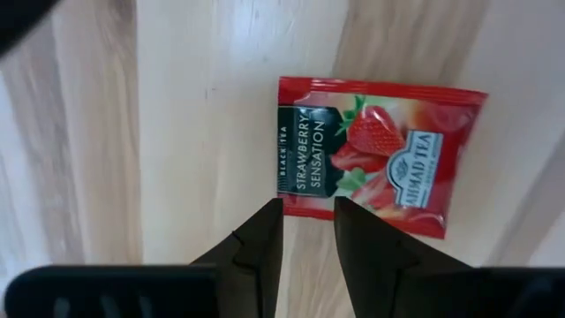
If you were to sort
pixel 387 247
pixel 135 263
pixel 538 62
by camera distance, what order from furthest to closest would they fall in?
pixel 135 263
pixel 538 62
pixel 387 247

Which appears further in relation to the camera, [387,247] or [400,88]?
[400,88]

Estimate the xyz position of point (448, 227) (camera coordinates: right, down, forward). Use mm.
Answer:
(78, 31, 134)

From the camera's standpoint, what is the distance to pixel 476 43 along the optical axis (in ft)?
0.336

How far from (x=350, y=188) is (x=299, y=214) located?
0.097 ft

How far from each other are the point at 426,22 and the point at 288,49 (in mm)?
52

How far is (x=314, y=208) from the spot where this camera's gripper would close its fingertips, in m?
0.032

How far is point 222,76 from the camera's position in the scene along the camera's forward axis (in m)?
0.125

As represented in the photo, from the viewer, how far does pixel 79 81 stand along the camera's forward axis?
140mm

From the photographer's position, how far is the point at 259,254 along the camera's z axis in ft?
0.209

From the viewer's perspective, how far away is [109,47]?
129mm

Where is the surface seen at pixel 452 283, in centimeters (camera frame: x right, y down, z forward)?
(2.5, 1.8, 4.3)

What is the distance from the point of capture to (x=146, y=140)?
146mm

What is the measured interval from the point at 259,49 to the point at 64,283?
0.104 meters

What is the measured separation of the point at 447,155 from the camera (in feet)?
0.370

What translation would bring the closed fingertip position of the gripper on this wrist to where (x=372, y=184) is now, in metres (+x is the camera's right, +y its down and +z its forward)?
(0.029, -0.009, 0.017)

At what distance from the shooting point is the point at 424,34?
0.342 feet

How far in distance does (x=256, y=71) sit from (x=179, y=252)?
0.392 ft

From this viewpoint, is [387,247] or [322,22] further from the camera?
[322,22]

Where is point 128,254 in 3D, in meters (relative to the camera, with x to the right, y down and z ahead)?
(-0.101, 0.060, 0.184)

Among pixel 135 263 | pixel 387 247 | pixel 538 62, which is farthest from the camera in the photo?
pixel 135 263

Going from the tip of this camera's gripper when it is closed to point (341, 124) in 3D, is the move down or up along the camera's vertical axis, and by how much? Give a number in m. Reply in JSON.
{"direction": "up", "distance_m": 0.035}

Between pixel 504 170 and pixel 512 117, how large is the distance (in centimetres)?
2.3

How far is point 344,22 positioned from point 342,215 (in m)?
0.072

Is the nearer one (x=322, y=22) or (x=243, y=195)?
(x=322, y=22)

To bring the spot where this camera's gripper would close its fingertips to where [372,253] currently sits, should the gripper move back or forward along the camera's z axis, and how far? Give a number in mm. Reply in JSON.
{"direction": "back", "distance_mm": 39}

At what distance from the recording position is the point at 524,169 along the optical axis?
11.7cm
